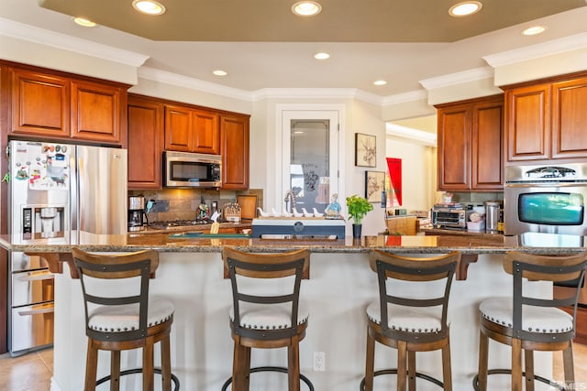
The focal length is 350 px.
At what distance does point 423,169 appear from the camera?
8.69 metres

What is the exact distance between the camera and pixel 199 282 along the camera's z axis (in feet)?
7.04

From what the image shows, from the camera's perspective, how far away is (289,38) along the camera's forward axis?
254 cm

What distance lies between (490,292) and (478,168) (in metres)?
2.28

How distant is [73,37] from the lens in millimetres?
3084

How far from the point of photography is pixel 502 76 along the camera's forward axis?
351 cm

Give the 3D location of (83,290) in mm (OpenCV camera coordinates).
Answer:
(-996, 453, 1667)

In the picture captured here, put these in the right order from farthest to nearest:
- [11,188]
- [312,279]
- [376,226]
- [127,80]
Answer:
[376,226] > [127,80] > [11,188] > [312,279]

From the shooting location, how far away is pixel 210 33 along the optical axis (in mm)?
2459

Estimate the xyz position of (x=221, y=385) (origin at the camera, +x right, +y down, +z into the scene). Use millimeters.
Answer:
(-443, 1168, 2158)

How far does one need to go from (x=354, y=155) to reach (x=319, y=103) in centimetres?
84

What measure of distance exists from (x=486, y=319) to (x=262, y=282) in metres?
1.22

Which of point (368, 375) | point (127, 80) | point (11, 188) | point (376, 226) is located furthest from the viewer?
point (376, 226)

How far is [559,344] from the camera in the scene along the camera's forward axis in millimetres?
1659

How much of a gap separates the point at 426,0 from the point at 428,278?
1557 mm

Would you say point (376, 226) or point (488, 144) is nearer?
point (488, 144)

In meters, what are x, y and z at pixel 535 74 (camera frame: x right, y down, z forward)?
(2.28, -1.14, 3.31)

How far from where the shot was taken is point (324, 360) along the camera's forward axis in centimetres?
214

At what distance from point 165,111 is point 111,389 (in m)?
3.12

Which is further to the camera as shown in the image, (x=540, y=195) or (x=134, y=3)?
(x=540, y=195)

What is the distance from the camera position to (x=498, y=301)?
1917 millimetres

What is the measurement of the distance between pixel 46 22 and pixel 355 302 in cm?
319

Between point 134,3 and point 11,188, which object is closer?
point 134,3
